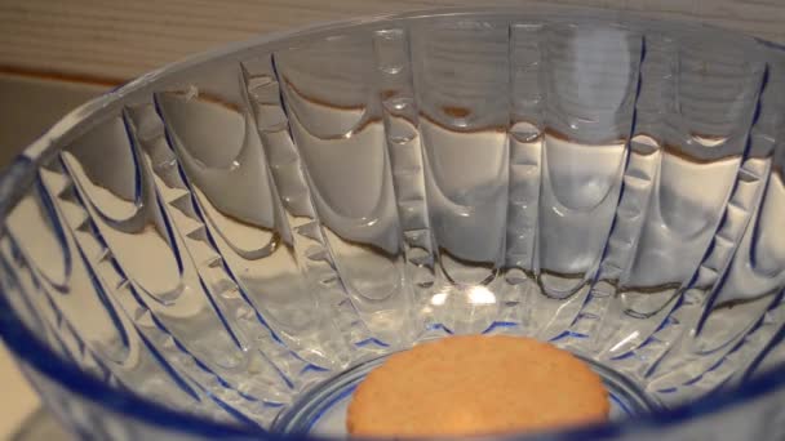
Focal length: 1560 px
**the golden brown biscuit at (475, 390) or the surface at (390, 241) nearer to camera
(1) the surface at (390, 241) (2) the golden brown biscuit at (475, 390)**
2

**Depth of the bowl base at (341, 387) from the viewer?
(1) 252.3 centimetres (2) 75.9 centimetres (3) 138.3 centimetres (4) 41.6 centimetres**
4

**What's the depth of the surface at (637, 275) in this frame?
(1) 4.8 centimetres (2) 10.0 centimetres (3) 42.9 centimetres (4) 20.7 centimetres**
3

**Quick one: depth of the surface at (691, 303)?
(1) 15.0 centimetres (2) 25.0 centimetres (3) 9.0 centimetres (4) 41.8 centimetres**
4

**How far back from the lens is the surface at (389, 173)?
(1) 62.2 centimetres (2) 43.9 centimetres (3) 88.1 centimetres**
2

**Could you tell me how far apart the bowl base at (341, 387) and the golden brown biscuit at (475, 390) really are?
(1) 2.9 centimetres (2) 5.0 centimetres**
2

